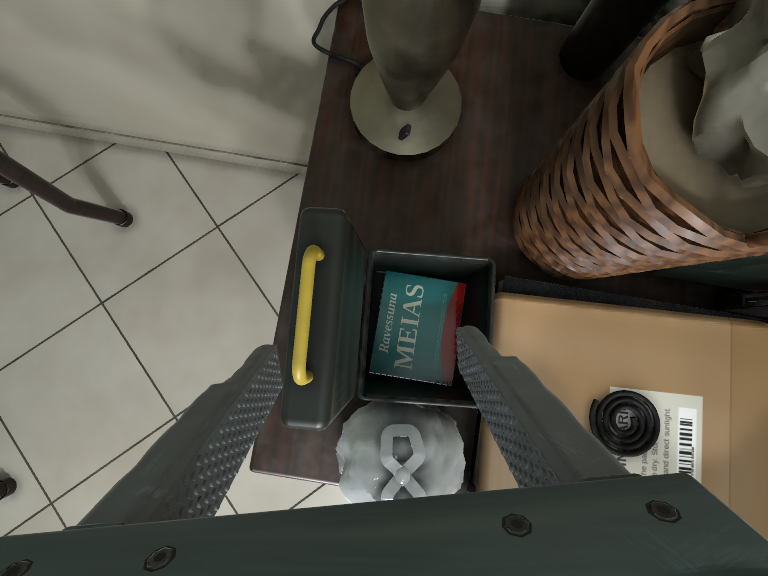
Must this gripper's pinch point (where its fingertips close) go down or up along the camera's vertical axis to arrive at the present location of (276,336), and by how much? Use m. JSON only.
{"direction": "down", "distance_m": 0.027}

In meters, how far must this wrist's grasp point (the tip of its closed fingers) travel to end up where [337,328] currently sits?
0.06

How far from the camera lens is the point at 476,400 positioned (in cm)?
16.6

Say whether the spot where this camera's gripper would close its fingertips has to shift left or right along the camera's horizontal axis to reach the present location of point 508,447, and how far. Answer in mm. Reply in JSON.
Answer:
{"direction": "right", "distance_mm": 49}

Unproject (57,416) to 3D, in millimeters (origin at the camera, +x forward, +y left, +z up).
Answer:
(1231, 1033, -406)

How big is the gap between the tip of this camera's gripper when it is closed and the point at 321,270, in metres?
0.08

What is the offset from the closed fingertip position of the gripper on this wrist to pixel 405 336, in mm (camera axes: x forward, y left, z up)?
(263, -34, -22)

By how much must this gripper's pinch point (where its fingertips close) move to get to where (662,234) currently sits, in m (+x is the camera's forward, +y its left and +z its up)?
(0.080, -0.212, 0.075)

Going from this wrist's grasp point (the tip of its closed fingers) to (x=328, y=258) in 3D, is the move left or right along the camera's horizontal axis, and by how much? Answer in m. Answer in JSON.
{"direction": "left", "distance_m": 0.029}

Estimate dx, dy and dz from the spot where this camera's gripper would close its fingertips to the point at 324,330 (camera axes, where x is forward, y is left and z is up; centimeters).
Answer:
(4.9, 3.1, 0.9)

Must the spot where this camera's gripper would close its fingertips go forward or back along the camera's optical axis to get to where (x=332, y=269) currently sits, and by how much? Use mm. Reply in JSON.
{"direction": "forward", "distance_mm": 54}

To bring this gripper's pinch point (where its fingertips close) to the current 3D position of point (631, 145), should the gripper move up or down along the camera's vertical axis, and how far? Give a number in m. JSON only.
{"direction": "up", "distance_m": 0.132}

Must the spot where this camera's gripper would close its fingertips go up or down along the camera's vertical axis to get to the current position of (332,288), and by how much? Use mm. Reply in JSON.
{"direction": "up", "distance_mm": 36}

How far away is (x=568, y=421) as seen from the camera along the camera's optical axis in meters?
0.11

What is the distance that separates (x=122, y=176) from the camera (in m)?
1.32

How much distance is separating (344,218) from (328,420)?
134 mm

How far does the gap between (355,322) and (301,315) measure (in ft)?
0.37

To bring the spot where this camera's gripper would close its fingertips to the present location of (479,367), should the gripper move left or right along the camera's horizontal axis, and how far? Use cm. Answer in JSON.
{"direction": "right", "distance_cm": 4.7}

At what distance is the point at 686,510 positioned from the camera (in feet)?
0.21
